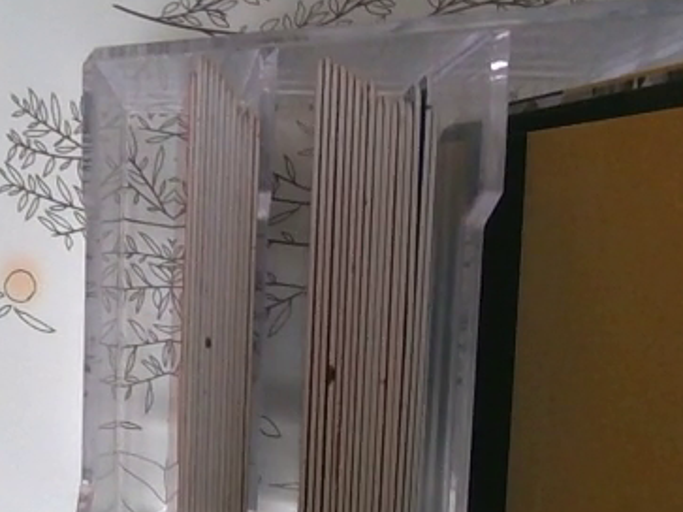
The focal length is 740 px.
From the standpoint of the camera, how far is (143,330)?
167 mm

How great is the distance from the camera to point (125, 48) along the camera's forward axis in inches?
6.48

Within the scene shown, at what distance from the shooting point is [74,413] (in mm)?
170

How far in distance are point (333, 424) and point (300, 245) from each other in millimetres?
80

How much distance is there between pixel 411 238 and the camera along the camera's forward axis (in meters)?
0.086

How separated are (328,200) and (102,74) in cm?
10.7

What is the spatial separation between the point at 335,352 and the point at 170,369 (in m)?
0.092

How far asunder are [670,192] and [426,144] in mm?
27

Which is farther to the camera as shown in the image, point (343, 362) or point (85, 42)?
point (85, 42)

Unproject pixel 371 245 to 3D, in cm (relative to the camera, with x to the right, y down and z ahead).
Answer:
(0.3, -0.1, 8.4)

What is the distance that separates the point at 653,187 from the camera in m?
0.086

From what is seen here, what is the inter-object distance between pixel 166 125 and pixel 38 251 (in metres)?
0.044

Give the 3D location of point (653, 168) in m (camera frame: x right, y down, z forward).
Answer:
(0.035, -0.010, 0.086)

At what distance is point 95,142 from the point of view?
6.64 inches

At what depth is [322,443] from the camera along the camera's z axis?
8.4 cm

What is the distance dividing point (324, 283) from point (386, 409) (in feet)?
0.053

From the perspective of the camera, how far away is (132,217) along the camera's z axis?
0.167 meters

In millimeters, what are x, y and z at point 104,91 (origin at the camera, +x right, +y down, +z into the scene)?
(-55, -38, 168)

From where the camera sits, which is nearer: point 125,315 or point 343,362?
point 343,362

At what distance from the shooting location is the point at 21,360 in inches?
6.77
